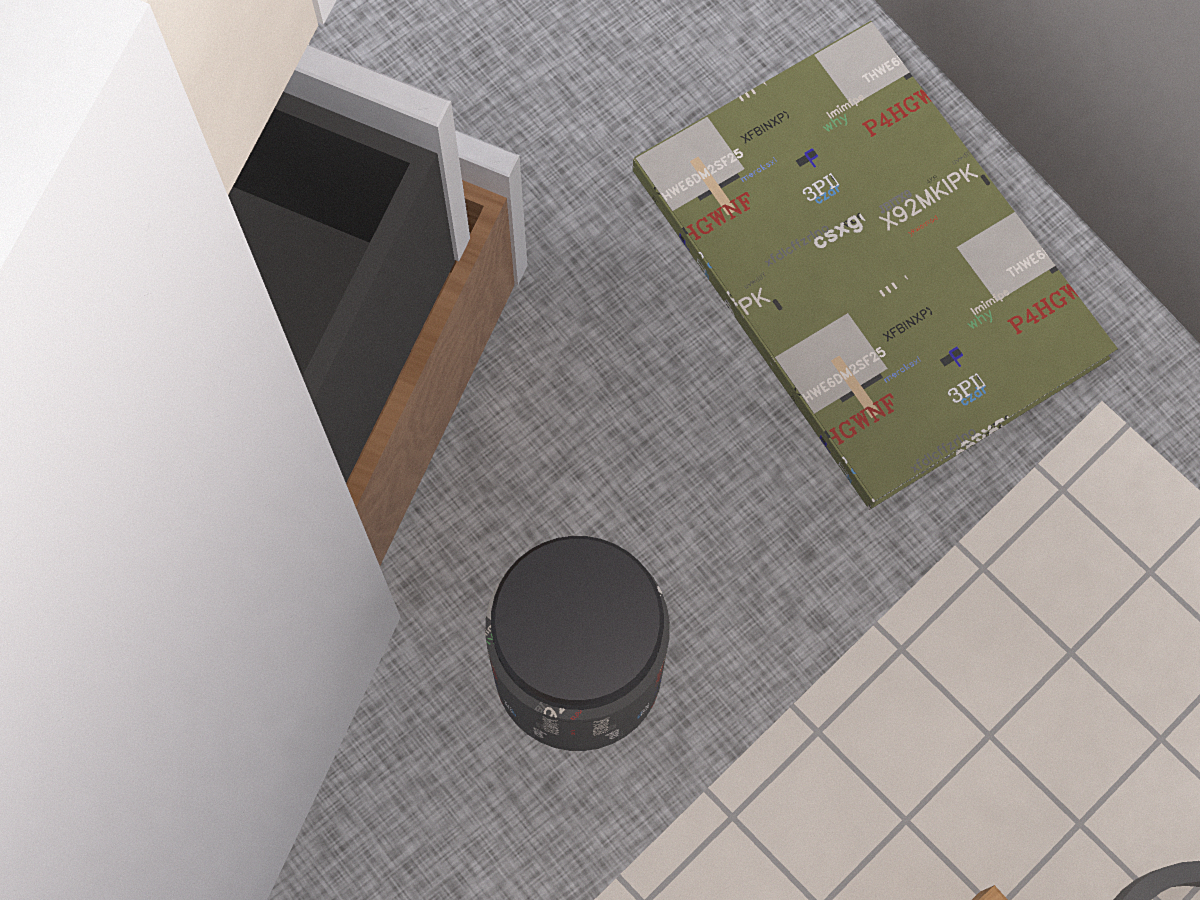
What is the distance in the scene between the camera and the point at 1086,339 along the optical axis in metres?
1.026

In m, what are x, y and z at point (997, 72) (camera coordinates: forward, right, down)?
(1.541, 0.306, -0.291)

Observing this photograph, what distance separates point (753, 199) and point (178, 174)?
604 millimetres

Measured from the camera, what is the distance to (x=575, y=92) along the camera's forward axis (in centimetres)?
108.3

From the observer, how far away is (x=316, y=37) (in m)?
1.092

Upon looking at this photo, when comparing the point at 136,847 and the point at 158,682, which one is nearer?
the point at 158,682

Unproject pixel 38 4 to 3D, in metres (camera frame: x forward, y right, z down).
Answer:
(0.422, -0.119, -0.094)

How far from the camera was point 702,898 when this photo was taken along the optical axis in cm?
95.7

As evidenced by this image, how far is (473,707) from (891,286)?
30.4cm

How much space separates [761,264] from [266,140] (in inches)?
12.27

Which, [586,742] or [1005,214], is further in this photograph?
[1005,214]

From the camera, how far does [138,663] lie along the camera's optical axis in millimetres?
603

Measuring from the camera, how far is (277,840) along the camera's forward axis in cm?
92.2

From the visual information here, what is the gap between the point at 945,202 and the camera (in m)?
1.048

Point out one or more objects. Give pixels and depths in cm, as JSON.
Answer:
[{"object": "book", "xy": [872, 263], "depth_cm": 103.8}]

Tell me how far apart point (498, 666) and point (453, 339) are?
0.161 meters

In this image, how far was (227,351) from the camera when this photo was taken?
1.854 feet

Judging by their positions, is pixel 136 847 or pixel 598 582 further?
pixel 598 582
